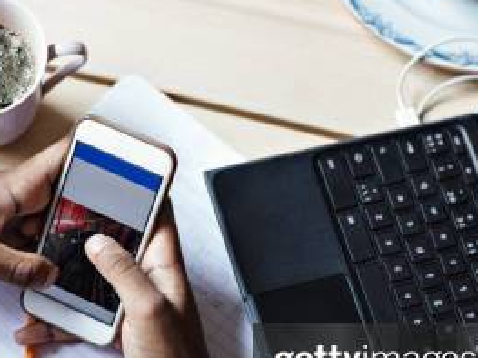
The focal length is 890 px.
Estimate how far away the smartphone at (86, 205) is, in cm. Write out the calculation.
Opposite edges: (129, 133), (59, 330)
Physical size across the line of sight ≈ 16.5 cm
Size in the image = √((129 − 59)² + (330 − 133)²) = 209 px
Depth = focal length × physical size / size in the image = 890 × 16.5 / 209 = 70.3 cm
